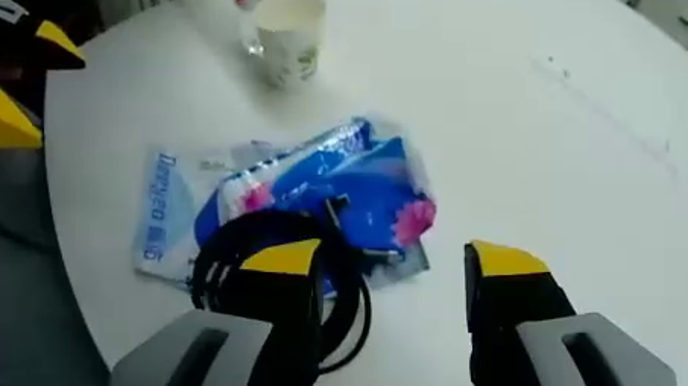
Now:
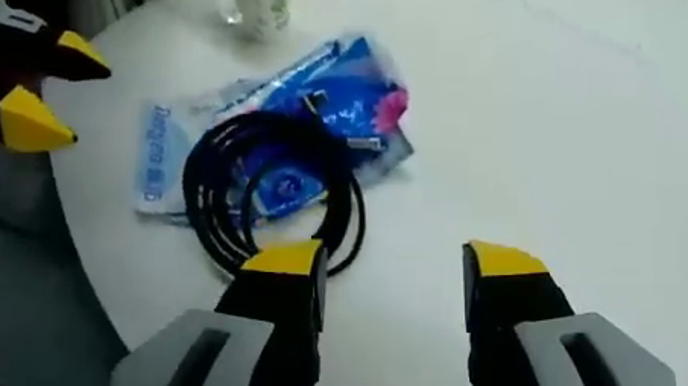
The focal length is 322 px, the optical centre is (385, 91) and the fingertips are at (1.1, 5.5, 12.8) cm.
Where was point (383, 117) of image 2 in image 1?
[405, 226]
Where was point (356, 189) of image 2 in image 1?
[365, 292]
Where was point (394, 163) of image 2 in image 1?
[408, 273]
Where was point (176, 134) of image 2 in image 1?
[181, 190]
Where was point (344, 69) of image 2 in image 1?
[371, 166]
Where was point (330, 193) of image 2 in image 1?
[338, 294]
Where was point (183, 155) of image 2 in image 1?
[187, 220]
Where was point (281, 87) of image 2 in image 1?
[300, 167]
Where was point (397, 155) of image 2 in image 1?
[413, 267]
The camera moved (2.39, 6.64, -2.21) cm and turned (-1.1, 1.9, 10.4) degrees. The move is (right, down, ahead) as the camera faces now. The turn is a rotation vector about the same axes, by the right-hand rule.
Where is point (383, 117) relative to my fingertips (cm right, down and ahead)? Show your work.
In image 1: (405, 226)
Lens distortion: too large to triangulate
Estimated depth: about 22.6 cm
Right of the camera = (x - centre x) * depth / focal length = (383 - 385) * 22.6 / 322 = -0.1 cm
Down from the camera = (y - centre y) * depth / focal length = (117 - 91) * 22.6 / 322 = 1.8 cm
From the fingertips = (right, down, depth) - fingertips = (-0.1, 1.8, 22.6) - (1.1, 5.5, 12.8) = (-1.2, -3.7, 9.8) cm
Would closing now pinch that exact spot? no
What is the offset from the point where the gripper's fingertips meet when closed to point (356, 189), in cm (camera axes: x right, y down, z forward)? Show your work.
In image 1: (365, 292)
Lens distortion: too large to triangulate
Estimated depth: about 20.4 cm
Right of the camera: about -1.9 cm
Down from the camera: about 6.4 cm
From the fingertips = (right, down, depth) - fingertips = (-1.9, 6.4, 20.4) - (1.1, 5.5, 12.8) = (-3.0, 0.9, 7.6) cm
Would closing now pinch that exact spot? no
